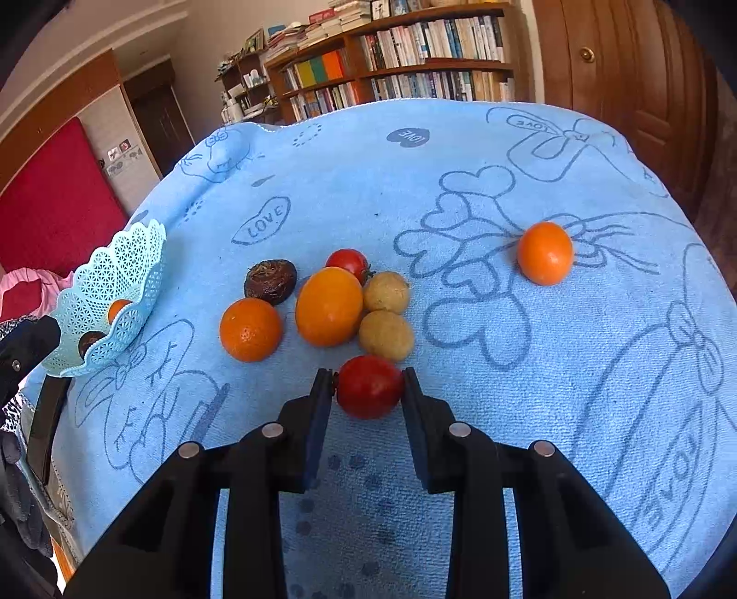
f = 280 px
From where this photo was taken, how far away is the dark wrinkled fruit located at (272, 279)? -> About 0.184 m
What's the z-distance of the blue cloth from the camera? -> About 0.244 m
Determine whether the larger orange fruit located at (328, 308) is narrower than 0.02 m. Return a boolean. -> False
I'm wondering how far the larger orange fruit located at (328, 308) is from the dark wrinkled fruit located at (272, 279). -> About 0.062 m
